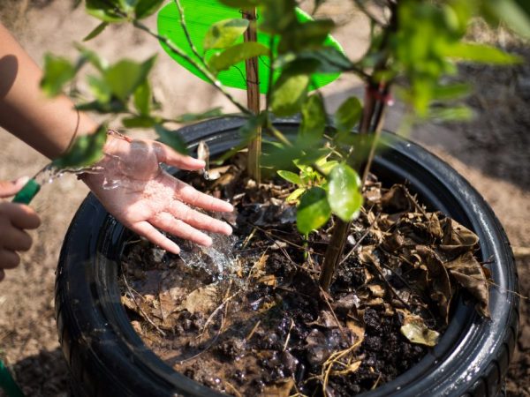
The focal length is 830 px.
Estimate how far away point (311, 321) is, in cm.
129.1
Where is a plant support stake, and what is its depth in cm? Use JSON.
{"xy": [253, 98], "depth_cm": 136.4}
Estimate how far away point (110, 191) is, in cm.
134.5
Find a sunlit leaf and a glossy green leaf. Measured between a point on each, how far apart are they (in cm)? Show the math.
Sunlit leaf: pixel (236, 55), depth ≈ 106.3 cm
Glossy green leaf: pixel (480, 54), depth ≈ 83.0 cm
Difference across the image ≈ 25.5 cm
Depth difference = 106.3 − 83.0 = 23.3 cm
Distance = √(difference across the image² + depth difference²) = √(25.5² + 23.3²) = 34.5 cm
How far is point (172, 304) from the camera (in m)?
1.33
